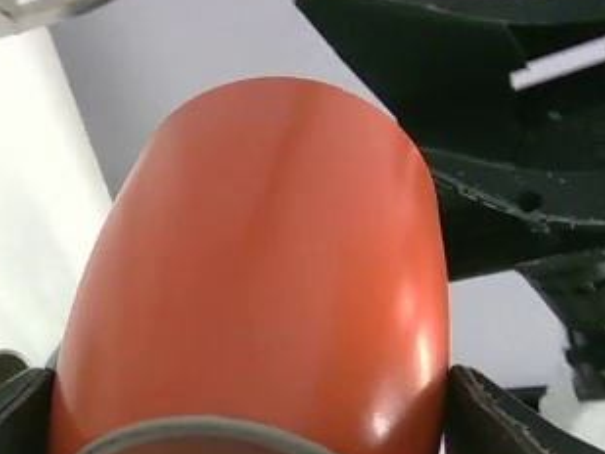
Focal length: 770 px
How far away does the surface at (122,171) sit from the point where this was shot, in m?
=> 0.841 metres
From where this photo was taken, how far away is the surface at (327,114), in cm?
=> 14.7 centimetres
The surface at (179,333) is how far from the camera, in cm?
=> 11.1 centimetres
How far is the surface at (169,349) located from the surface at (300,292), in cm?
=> 2.2 centimetres
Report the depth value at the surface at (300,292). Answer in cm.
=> 11.6 centimetres
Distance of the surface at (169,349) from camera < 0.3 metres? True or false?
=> True
